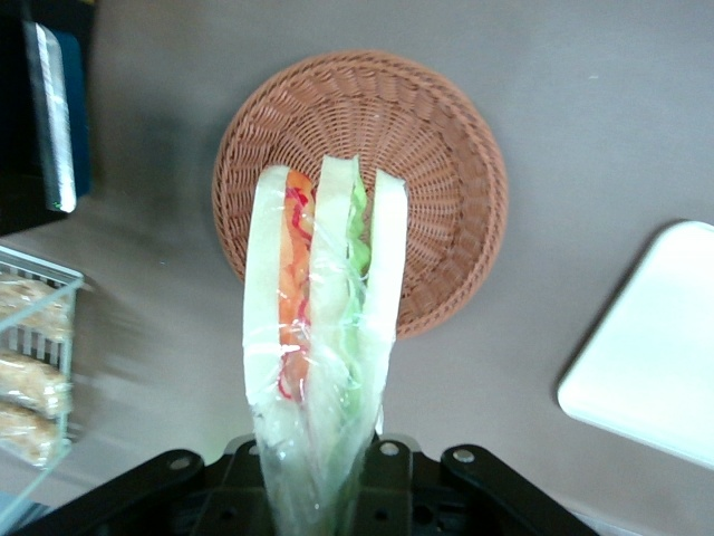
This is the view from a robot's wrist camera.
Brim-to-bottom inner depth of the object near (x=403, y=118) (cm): 4.2
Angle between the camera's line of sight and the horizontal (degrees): 68
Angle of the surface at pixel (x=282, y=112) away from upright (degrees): 29
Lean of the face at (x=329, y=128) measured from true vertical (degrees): 85
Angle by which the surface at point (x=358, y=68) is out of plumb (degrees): 33
